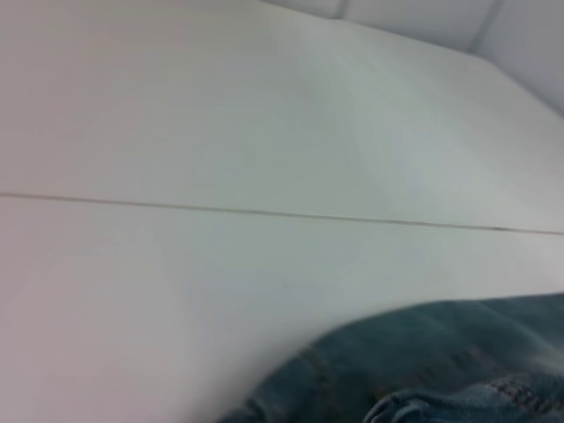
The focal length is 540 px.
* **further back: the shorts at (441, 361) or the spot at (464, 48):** the spot at (464, 48)
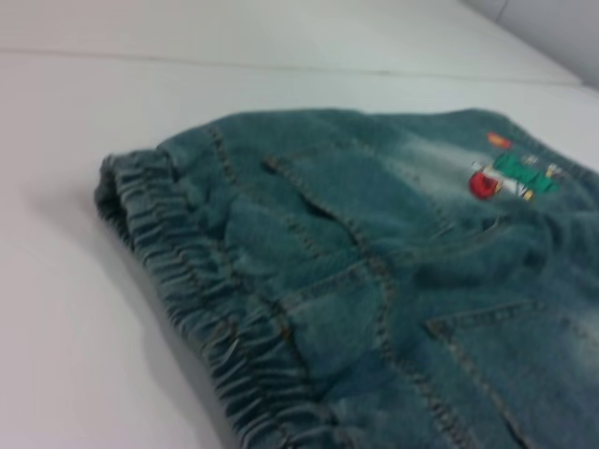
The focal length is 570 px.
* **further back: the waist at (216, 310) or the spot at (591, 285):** the spot at (591, 285)
